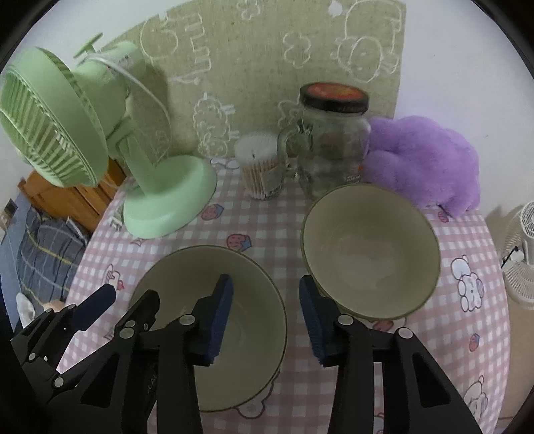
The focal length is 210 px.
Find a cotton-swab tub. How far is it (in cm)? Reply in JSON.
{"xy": [260, 167], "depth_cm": 23.2}
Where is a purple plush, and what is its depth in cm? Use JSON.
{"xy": [424, 160], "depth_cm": 19.5}
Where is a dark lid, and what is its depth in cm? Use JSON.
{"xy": [335, 104], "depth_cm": 15.0}
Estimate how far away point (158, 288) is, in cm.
15.1
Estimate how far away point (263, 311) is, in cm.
13.9
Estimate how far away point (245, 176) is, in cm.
25.3
